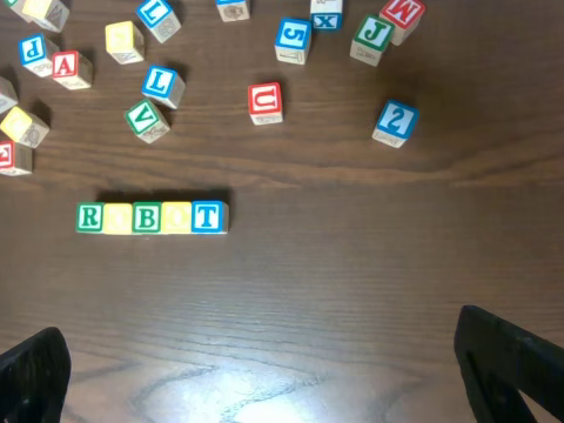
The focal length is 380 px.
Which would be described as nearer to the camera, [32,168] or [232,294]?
[232,294]

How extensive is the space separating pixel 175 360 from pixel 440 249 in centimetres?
27.8

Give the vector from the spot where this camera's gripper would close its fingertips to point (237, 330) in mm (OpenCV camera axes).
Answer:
(-36, 83, 280)

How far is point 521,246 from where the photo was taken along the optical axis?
1.193 feet

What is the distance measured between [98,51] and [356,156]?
12.30 inches

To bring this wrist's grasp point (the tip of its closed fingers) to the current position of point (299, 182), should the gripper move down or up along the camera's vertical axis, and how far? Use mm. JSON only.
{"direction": "up", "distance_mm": 63}

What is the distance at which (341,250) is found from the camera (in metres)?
0.375

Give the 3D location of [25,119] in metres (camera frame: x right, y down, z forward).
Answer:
(-0.274, -0.099, 0.382)

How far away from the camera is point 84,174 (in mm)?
403

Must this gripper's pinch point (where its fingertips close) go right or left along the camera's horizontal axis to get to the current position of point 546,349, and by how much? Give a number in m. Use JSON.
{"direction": "right", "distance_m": 0.057}

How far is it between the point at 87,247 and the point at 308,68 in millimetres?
301

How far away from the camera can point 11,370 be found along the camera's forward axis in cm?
7.0

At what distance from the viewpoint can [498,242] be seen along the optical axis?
36.5cm

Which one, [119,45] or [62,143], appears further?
[62,143]

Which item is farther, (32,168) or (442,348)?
(32,168)

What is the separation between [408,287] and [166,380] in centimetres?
25.4

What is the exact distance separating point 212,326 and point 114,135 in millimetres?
230

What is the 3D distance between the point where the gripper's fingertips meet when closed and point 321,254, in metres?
0.285

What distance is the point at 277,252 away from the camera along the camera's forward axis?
0.379m

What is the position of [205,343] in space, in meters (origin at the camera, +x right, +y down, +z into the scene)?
(-0.077, 0.132, 0.376)

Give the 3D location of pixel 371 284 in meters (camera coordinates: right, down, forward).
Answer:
(0.084, 0.070, 0.370)

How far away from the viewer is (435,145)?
1.239 feet

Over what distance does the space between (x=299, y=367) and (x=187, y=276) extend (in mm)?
141

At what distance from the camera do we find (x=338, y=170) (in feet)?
1.255

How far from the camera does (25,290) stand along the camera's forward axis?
1.297 ft
